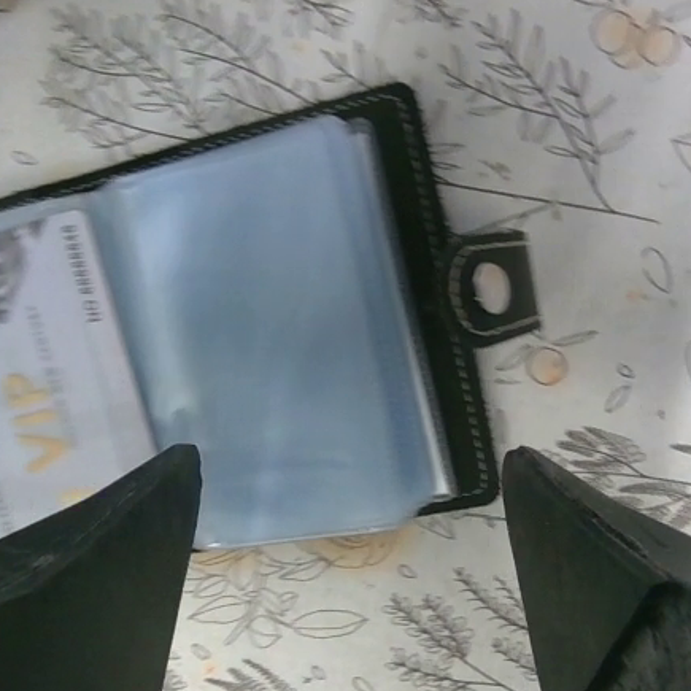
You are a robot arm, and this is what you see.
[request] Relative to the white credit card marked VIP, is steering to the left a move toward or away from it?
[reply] Toward
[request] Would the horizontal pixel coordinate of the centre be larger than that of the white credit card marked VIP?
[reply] Yes
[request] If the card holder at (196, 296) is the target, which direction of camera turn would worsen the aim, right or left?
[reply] Right
